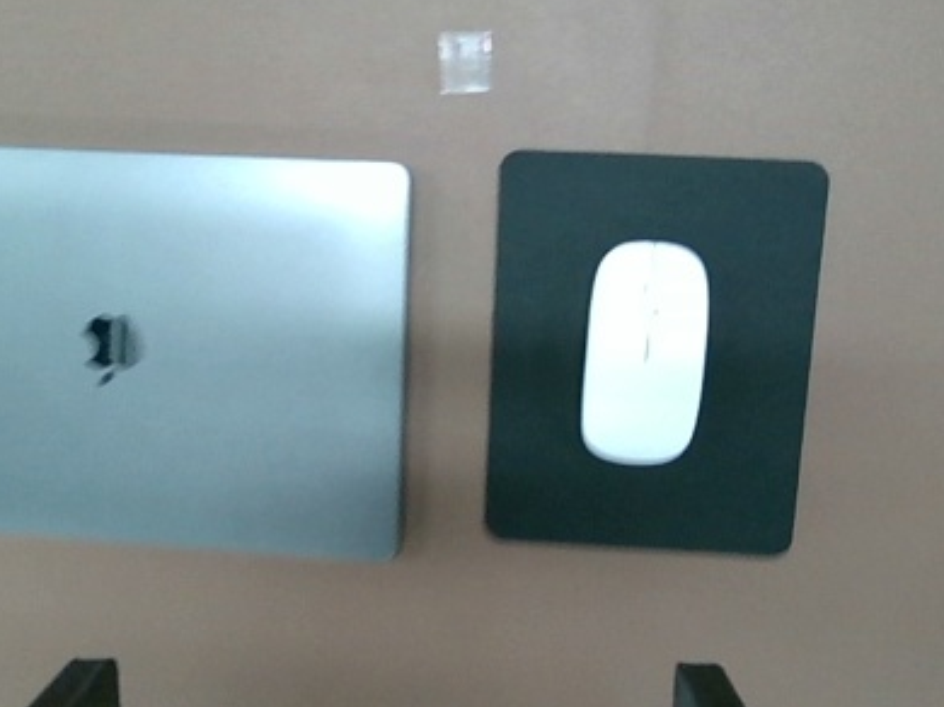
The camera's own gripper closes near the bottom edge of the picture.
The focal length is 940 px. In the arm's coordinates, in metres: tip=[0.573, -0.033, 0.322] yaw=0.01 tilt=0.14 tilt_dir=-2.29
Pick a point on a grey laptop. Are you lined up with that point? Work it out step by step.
Grey laptop: pixel (114, 345)
Where the gripper would land: (498, 327)
Gap right in the picture: about -0.203 m
Gap up in the picture: about -0.008 m
Picture right, in the arm's axes = (cos(yaw), sin(yaw)) = (cos(0.01), sin(0.01)) = (1.000, 0.010)
Picture up, in the arm's axes = (-sin(yaw), cos(yaw)) = (-0.010, 1.000)
Move = gap right * picture right + gap up * picture up = -0.203 * (1.000, 0.010) + (-0.008) * (-0.010, 1.000) = (-0.203, -0.010) m
Goal = tip + move = (0.573, -0.033) + (-0.203, -0.010) = (0.370, -0.043) m
Distance to move = sqrt((-0.203)^2 + (-0.010)^2) = 0.203 m
Lined up (within 0.02 m)? 0.203 >= 0.02, so no
